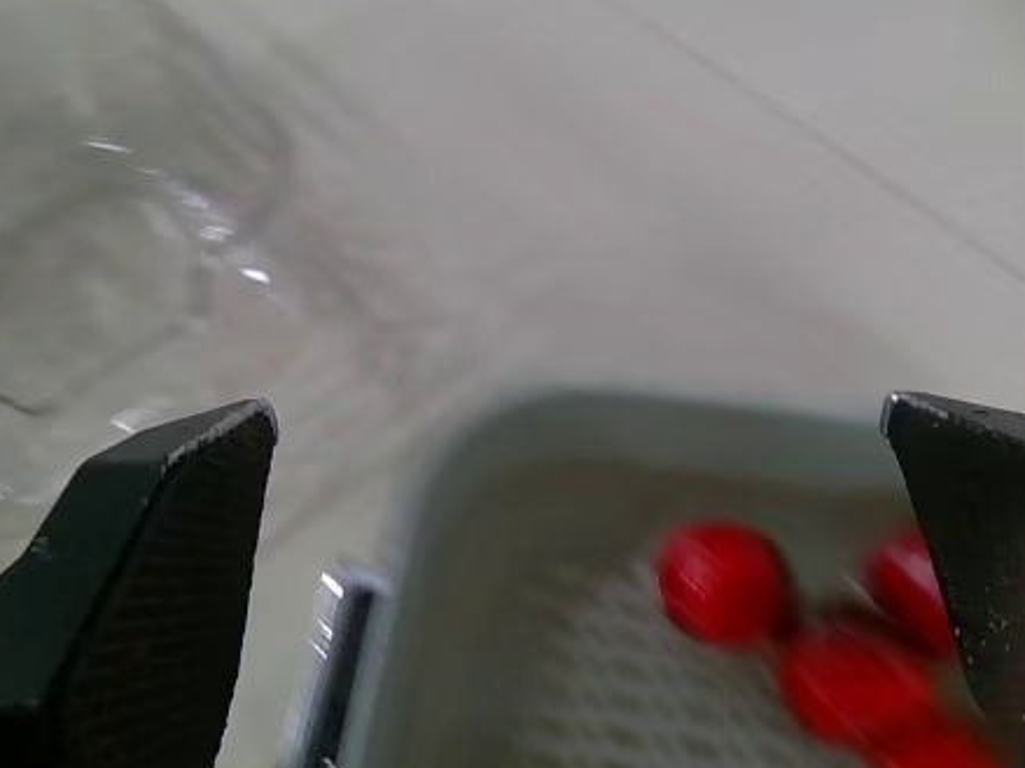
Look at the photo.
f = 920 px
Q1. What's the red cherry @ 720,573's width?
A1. 0.030 m

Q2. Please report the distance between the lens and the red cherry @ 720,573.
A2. 0.209 m

